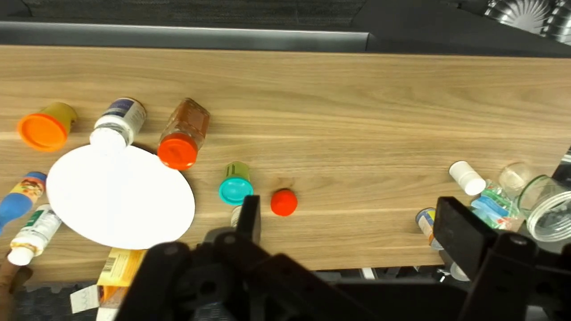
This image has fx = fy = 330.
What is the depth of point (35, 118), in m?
0.39
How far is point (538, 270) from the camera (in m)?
0.11
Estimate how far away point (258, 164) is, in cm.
52.4
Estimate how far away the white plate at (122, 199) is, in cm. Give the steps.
Actual span ≈ 21.4 cm
Edges: (48, 195), (193, 198)
Span in pixels = sqrt((193 - 48)^2 + (198 - 195)^2) = 145 px
Distance = focal length * actual span / span in pixels = 330 * 21.4 / 145 = 48.7 cm
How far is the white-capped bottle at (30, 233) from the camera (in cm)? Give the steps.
Actual span ≈ 4.3 cm
Edges: (22, 227), (46, 246)
Span in pixels = sqrt((46 - 22)^2 + (246 - 227)^2) = 31 px
Distance = focal length * actual span / span in pixels = 330 * 4.3 / 31 = 45.8 cm
